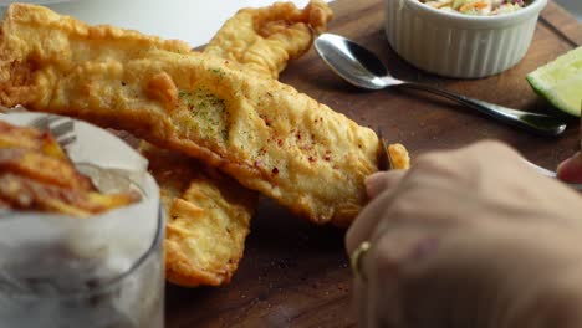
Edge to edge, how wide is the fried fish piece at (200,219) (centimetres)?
approx. 4.6 cm
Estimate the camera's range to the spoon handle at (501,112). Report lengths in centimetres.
approx. 69.4 cm
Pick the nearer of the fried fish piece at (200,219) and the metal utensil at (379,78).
the fried fish piece
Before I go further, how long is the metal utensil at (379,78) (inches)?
approx. 6.0 in
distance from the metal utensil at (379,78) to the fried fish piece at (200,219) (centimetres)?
approx. 17.5 cm
